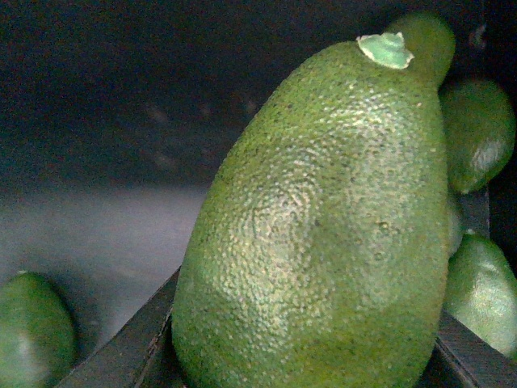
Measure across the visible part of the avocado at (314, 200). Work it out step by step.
Physical size ≈ 4.7 cm
Opposite edges: (207, 198), (447, 204)
Size in the image = √((447 − 207)² + (204 − 198)²) = 240 px
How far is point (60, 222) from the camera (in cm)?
27.8
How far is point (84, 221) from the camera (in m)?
0.28
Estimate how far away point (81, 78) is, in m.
0.29
